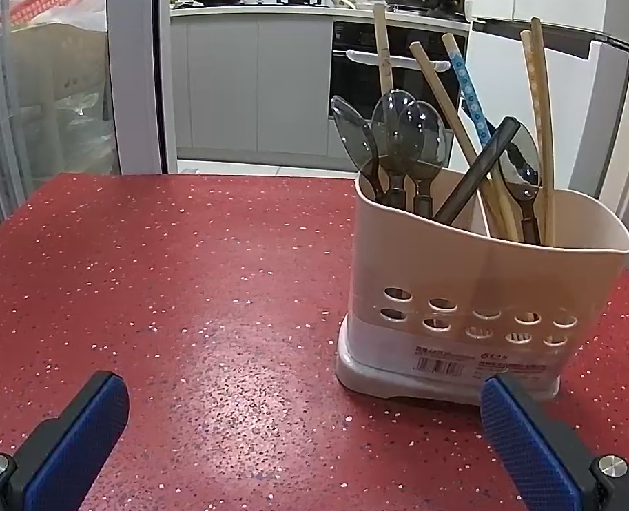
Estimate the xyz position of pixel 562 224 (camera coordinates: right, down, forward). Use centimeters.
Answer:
(15.7, -2.0, 23.8)

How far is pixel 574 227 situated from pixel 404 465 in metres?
0.178

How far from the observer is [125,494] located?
186 millimetres

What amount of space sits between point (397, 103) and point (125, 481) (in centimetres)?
26.8

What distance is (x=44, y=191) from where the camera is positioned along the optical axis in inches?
19.63

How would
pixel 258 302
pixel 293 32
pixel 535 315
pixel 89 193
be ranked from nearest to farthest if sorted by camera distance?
pixel 535 315
pixel 258 302
pixel 89 193
pixel 293 32

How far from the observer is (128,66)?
0.474 m

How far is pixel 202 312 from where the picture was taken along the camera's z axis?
318mm

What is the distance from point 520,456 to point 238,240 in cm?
35.5

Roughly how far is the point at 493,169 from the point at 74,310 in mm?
324

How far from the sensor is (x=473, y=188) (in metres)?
0.233

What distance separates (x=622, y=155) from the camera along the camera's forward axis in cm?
42.8

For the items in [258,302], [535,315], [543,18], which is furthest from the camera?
[543,18]

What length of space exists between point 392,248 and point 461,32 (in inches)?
70.03

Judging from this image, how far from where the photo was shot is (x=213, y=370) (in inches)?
10.60

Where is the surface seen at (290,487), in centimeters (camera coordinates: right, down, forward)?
(-1.2, 12.3, 20.2)

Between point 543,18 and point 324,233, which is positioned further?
point 543,18

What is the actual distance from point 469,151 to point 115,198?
41.8cm

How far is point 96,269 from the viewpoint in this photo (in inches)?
14.02

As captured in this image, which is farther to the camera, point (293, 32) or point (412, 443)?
point (293, 32)

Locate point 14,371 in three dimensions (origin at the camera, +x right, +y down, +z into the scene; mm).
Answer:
(-215, 84, 243)

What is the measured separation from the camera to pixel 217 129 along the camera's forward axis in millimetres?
1956
